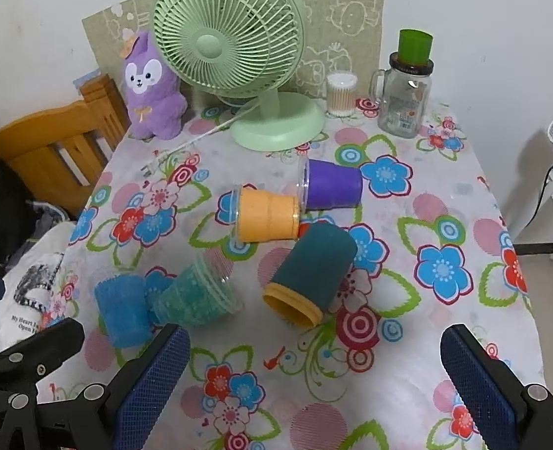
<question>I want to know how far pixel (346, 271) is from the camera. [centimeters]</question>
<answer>32.3 cm</answer>
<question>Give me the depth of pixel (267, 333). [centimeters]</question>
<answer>32.5 cm</answer>
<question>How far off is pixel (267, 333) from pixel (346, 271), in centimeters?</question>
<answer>11.2 cm</answer>
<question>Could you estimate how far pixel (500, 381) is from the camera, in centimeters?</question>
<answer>6.0 cm</answer>
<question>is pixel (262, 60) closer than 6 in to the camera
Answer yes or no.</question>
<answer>no</answer>
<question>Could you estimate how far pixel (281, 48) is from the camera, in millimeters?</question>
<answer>323 mm</answer>
